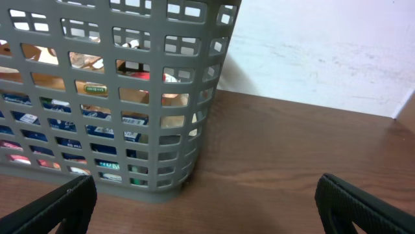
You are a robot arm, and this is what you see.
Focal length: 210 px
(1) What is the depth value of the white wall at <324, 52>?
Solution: about 54.6 cm
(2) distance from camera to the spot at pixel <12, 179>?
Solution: about 27.3 cm
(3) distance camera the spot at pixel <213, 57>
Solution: about 16.7 cm
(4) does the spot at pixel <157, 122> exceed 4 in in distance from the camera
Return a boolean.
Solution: true
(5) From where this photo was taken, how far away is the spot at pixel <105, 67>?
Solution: about 15.9 cm
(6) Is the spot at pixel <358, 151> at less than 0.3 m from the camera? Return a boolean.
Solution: false
